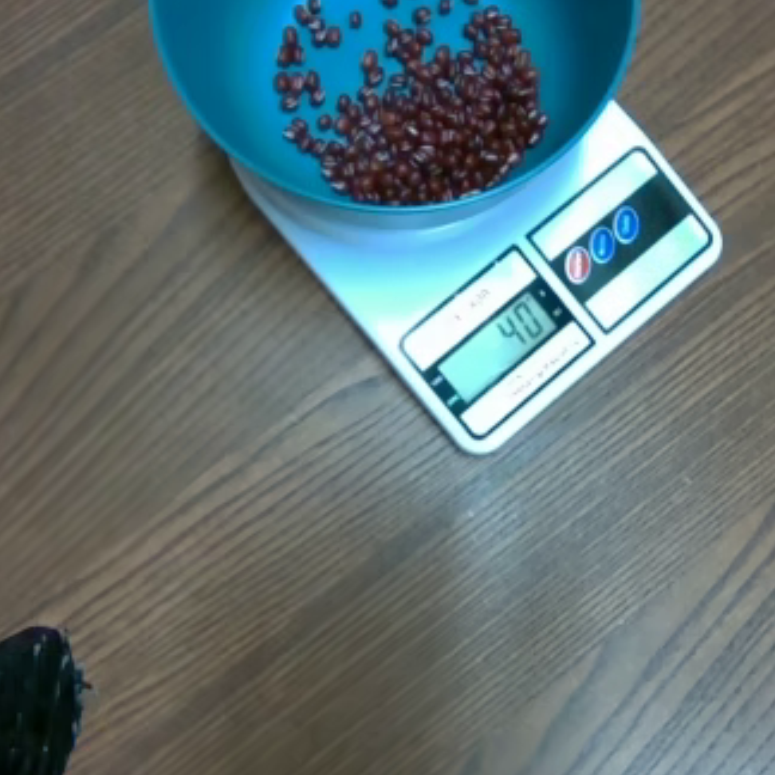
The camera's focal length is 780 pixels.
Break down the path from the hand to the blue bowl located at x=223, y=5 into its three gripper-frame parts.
9.0 cm left; 7.7 cm up; 26.2 cm forward
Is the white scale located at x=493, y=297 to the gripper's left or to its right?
right
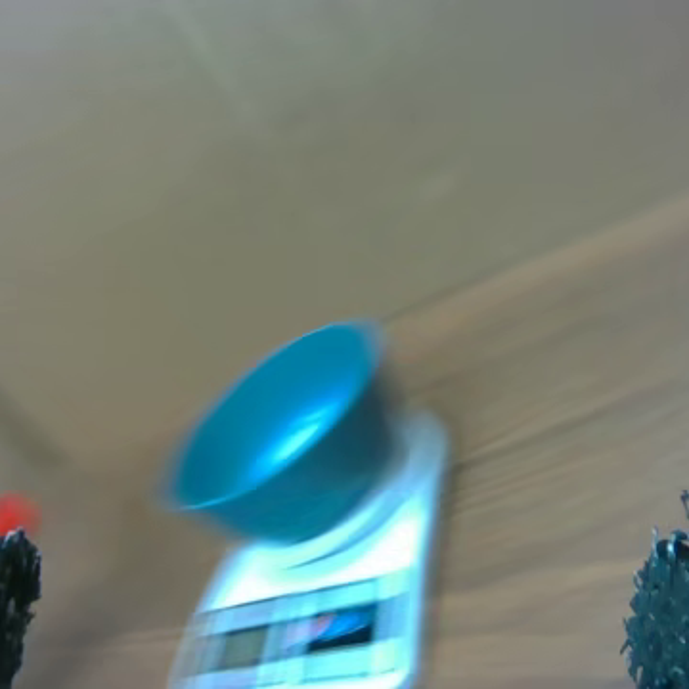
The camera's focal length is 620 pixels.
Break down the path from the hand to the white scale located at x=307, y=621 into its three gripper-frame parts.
2.2 cm left; 22.0 cm down; 18.3 cm forward
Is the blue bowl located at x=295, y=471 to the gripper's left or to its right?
left
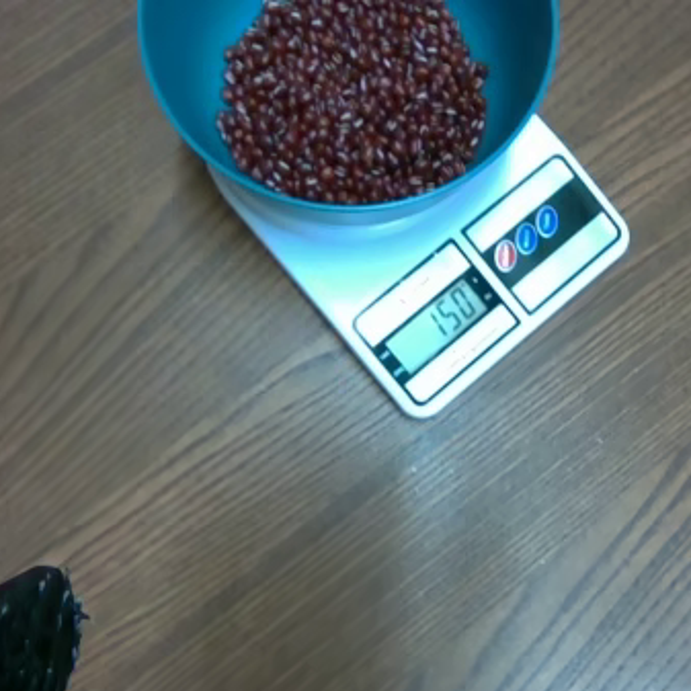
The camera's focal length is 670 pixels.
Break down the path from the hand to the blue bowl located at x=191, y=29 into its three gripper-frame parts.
9.4 cm left; 7.9 cm up; 25.9 cm forward
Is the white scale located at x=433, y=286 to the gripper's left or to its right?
right
